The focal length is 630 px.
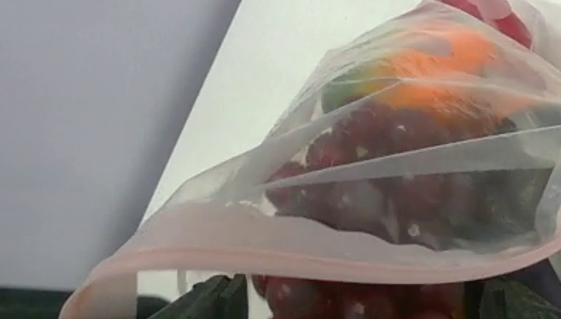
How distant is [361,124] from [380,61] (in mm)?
40

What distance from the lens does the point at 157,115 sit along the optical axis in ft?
2.120

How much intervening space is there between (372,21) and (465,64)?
0.228 m

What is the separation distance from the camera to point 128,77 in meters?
0.614

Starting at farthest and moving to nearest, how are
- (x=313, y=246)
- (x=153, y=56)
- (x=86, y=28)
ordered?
(x=153, y=56) > (x=86, y=28) > (x=313, y=246)

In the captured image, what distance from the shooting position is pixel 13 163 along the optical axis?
22.72 inches

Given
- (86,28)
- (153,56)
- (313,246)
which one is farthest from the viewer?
(153,56)

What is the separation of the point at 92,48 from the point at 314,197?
411mm

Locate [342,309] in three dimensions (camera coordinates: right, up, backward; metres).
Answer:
(0.022, -0.052, -0.216)

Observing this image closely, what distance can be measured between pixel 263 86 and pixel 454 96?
32.5cm

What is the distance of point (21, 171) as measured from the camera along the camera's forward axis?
58.2 centimetres

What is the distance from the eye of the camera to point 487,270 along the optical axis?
12.8 cm

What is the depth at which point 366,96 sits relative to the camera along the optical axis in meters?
0.252

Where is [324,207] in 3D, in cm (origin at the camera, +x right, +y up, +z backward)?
(1.6, -1.7, -22.5)

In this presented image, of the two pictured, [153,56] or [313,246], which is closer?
[313,246]

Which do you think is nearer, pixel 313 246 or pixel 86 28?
pixel 313 246

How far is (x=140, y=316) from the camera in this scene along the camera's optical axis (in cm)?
13.8

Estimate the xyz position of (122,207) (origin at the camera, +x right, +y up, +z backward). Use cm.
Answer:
(-15.3, -4.9, -65.3)

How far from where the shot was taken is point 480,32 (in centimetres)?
28.5

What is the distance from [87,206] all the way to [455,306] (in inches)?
18.94

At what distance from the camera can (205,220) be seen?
0.442 ft

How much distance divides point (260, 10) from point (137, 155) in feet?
0.611
